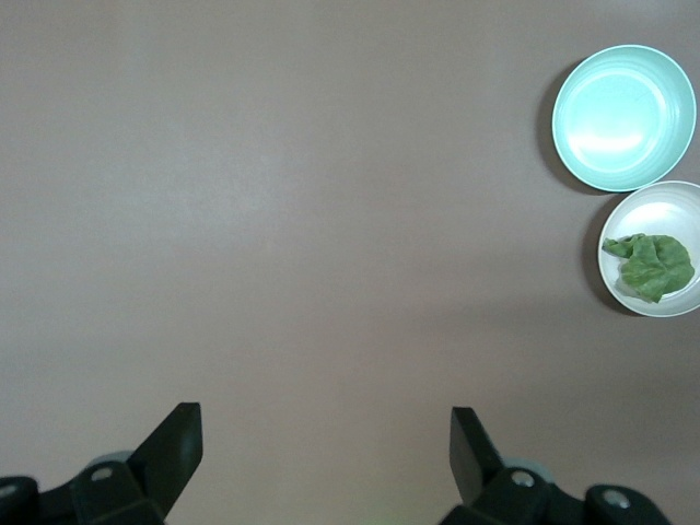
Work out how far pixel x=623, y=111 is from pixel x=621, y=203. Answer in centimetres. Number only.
13.5
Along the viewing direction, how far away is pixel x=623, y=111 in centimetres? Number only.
60.6
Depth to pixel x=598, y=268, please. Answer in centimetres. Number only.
63.8
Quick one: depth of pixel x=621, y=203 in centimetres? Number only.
60.0
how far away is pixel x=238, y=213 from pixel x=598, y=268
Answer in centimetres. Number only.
55.0
